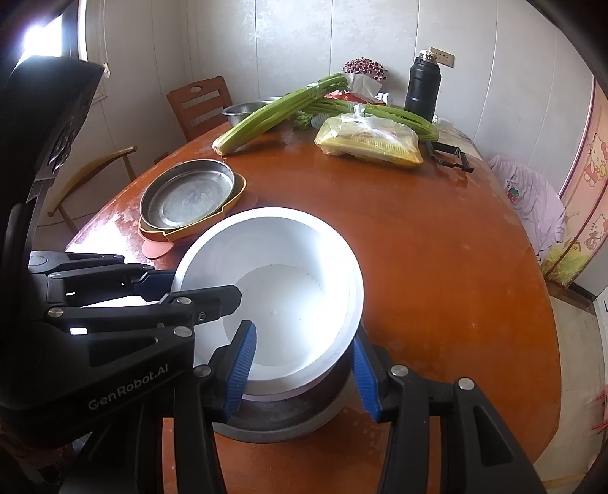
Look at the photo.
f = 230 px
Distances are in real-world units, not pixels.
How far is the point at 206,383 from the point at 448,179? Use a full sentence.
As the crow flies, the point at 206,383 to the point at 448,179 is 52.8 centimetres.
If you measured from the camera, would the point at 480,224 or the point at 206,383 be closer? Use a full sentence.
Between the point at 480,224 and the point at 206,383, the one more in the foreground is the point at 206,383.
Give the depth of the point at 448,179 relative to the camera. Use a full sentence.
The point at 448,179 has a depth from the camera of 39.9 centimetres.
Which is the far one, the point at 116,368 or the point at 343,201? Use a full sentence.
Between the point at 116,368 and the point at 343,201, the one lying at greater depth is the point at 343,201.
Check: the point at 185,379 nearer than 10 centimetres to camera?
Yes.
